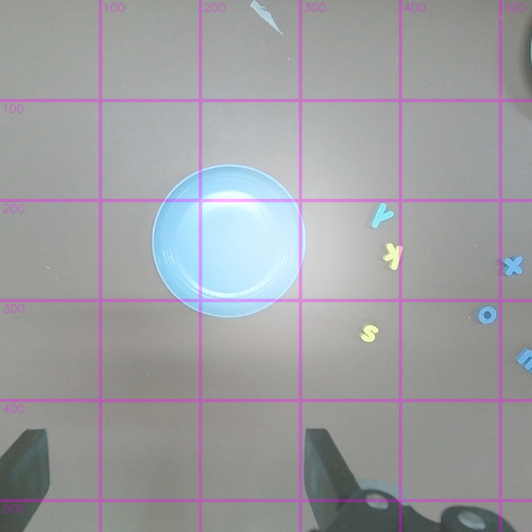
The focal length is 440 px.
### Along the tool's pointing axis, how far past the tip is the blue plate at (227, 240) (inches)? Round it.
17 inches.

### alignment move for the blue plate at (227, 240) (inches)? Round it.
2 inches right, then 3 inches up.

